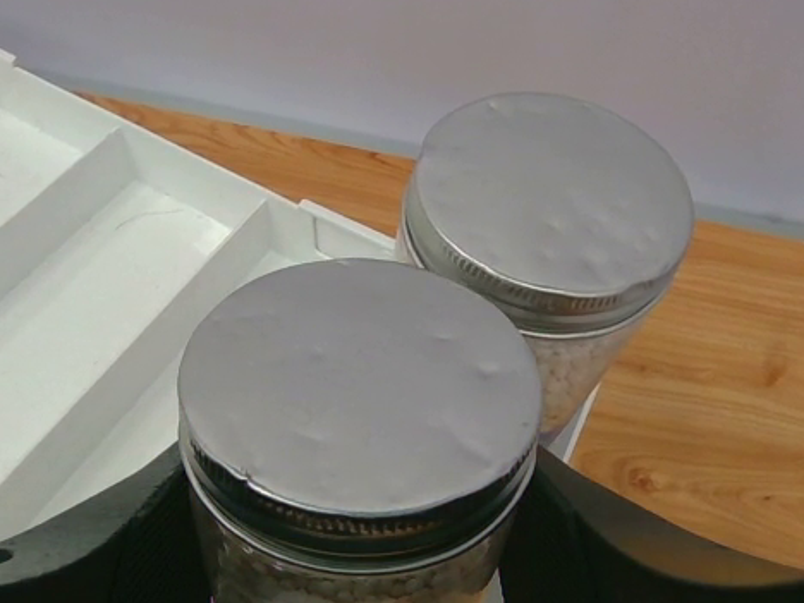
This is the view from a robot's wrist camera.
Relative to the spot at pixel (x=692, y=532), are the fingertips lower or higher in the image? In the image, the fingertips appear higher than the spot at pixel (x=692, y=532).
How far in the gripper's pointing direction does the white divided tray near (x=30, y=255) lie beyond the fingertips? Roughly 14 centimetres.
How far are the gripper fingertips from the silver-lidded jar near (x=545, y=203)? 6 centimetres in a straight line.
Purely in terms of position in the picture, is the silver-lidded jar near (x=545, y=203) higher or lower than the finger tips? The silver-lidded jar near (x=545, y=203) is higher in the picture.
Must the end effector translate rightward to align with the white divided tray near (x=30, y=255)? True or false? False.
